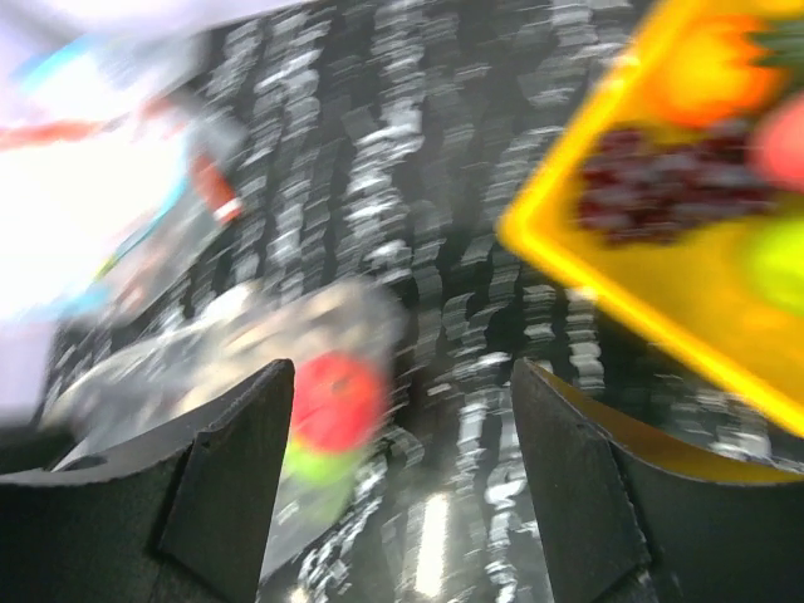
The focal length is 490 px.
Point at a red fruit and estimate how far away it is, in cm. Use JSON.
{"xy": [339, 396], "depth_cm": 37.5}
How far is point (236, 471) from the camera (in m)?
0.099
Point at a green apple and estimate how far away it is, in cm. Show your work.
Pixel: (774, 258)
Edge pixels: (775, 221), (775, 304)
Size in pixels = 304 − 221 = 83 px
Physical size ≈ 5.8 cm
Distance = focal length × physical size ÷ size in pixels = 490 × 5.8 ÷ 83 = 34.2 cm
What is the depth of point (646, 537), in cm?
6.7
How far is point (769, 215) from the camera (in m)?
0.328
